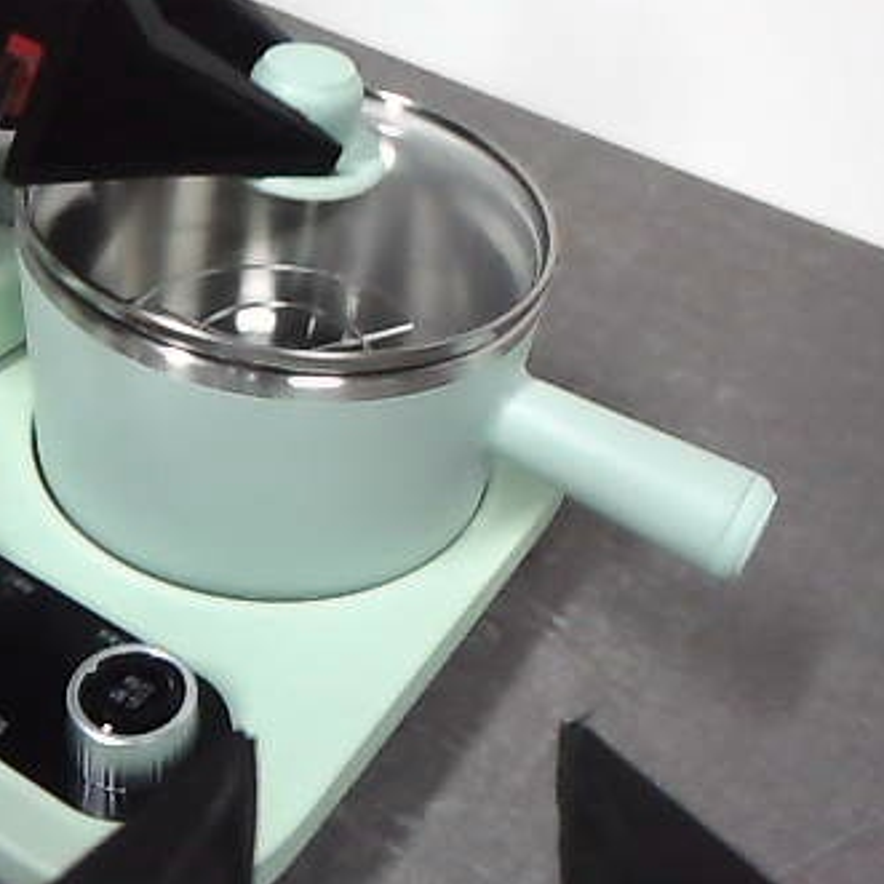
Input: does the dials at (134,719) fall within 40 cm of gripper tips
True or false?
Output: True
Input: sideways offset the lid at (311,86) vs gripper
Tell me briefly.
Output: Something like 2.5 cm left.
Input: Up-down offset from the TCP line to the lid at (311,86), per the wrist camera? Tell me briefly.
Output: 5.3 cm up in the wrist view.
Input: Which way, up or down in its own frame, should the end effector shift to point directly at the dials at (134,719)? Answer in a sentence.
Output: It's down.
